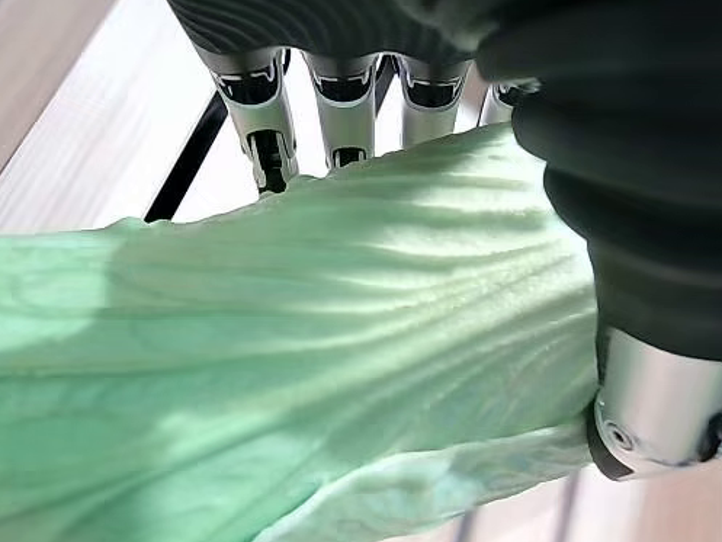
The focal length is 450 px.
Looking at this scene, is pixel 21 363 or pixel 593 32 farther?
pixel 21 363

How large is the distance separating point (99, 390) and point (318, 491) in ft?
0.189

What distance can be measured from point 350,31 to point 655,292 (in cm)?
6.2

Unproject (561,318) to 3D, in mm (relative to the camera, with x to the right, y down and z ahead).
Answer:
(43, 10, 94)

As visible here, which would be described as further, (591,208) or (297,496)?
(297,496)

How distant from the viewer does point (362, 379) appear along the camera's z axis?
102mm

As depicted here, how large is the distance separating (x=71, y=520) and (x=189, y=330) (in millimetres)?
47

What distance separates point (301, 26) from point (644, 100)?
5.6 cm

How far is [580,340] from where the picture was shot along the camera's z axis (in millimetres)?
92

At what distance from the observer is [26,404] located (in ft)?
0.367

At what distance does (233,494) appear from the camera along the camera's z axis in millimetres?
101

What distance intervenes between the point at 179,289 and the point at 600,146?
0.098 meters

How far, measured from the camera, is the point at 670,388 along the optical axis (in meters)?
0.067

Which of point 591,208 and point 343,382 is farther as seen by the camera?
point 343,382

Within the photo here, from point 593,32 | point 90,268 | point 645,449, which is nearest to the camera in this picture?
point 593,32

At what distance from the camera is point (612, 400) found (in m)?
0.078

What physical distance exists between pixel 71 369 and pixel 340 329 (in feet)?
0.214

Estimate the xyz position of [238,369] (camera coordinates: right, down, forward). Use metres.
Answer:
(-0.028, 0.023, 0.108)

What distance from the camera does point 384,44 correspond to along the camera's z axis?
81mm

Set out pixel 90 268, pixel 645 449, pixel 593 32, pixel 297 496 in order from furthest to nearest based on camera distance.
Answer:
pixel 90 268, pixel 297 496, pixel 645 449, pixel 593 32

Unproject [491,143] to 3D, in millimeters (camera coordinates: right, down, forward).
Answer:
(32, -32, 112)

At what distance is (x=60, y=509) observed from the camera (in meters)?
0.103

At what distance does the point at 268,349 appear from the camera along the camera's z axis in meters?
0.108
